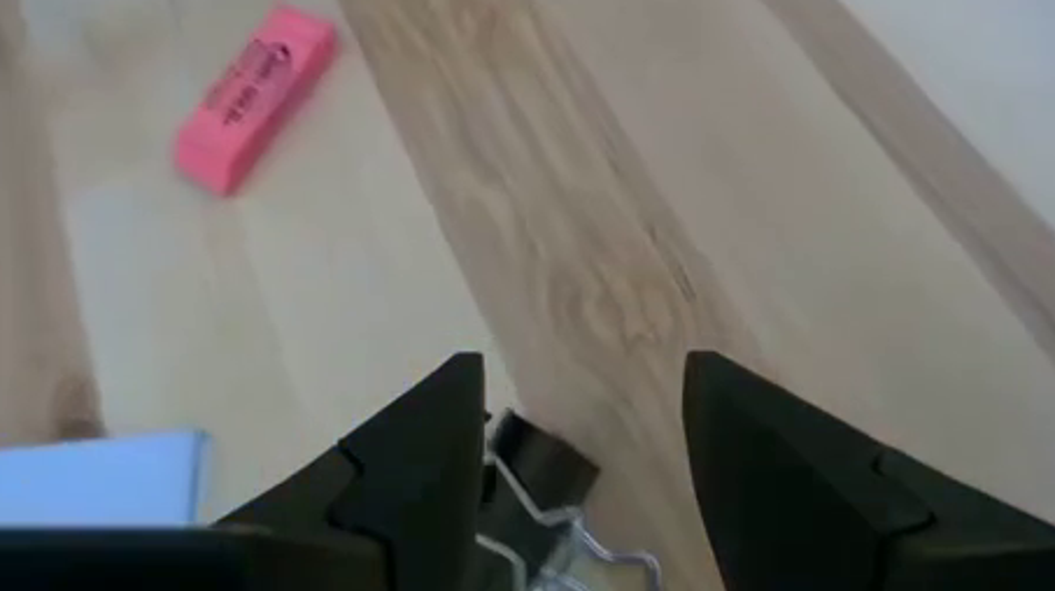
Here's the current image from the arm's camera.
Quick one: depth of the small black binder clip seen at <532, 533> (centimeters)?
Around 13.0cm.
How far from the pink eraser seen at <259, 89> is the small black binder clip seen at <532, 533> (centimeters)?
Around 12.4cm.
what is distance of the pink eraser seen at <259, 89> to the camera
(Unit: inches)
Around 7.3in.
